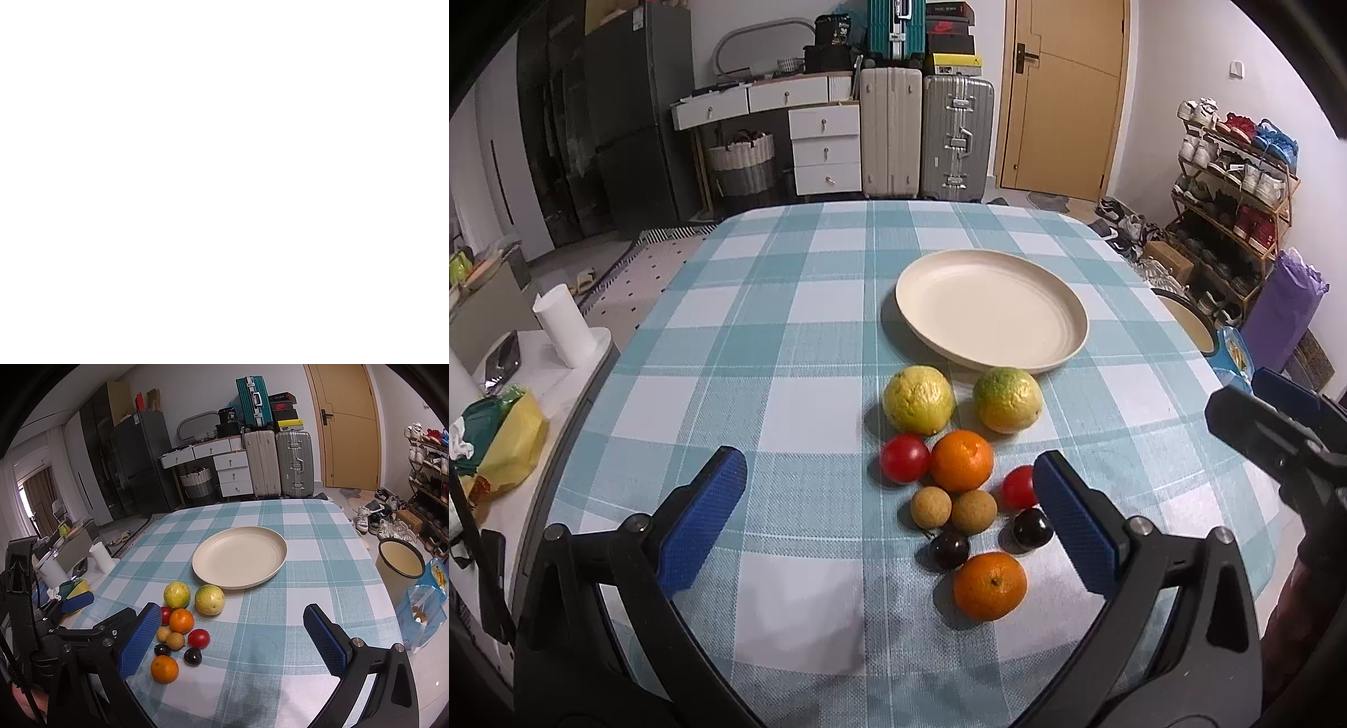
<question>Checking: how far is the empty cream plate at (991, 309) from the spot at (1031, 527)? Roughly is fine.</question>
<answer>0.23 m</answer>
<question>Checking: how far is the spot at (659, 267) from the spot at (1133, 242)? Roughly is fine.</question>
<answer>2.40 m</answer>
<question>Checking: how far is the spot at (820, 330) from the spot at (733, 466)? Roughly is fine.</question>
<answer>0.24 m</answer>
<question>Checking: how far is the spot at (1157, 252) from the spot at (932, 582)? Roughly is fine.</question>
<answer>1.72 m</answer>
<question>If I'm looking through this camera, how far away is the spot at (820, 330)? Roughly is fine.</question>
<answer>0.33 m</answer>
<question>Which is closer to where the photo was taken from, the spot at (659, 267) or the empty cream plate at (991, 309)?</question>
<answer>the empty cream plate at (991, 309)</answer>
